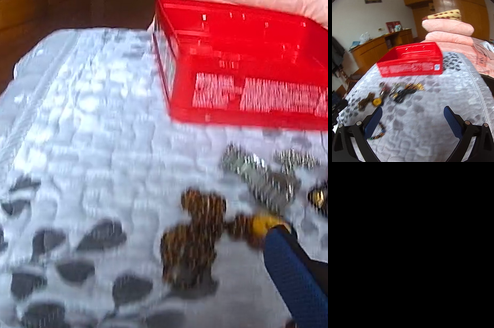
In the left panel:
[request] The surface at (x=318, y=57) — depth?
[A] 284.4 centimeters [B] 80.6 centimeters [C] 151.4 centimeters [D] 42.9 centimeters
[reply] [D] 42.9 centimeters
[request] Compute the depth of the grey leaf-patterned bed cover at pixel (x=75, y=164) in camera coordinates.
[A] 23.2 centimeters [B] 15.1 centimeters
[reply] [A] 23.2 centimeters
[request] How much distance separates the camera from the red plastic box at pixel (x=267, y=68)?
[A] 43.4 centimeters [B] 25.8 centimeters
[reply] [B] 25.8 centimeters
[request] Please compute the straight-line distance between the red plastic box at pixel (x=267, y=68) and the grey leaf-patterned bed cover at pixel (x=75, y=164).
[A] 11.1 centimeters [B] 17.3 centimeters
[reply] [B] 17.3 centimeters
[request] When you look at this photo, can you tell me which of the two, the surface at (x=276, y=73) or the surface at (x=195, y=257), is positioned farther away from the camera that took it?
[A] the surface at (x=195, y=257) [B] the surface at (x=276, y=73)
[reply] [B] the surface at (x=276, y=73)
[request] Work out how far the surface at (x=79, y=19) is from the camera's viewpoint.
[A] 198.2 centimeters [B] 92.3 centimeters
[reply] [A] 198.2 centimeters
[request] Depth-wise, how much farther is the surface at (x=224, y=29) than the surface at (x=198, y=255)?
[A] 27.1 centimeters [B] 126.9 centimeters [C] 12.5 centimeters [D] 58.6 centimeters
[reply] [A] 27.1 centimeters
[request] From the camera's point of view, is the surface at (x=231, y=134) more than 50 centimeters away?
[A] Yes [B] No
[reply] [B] No
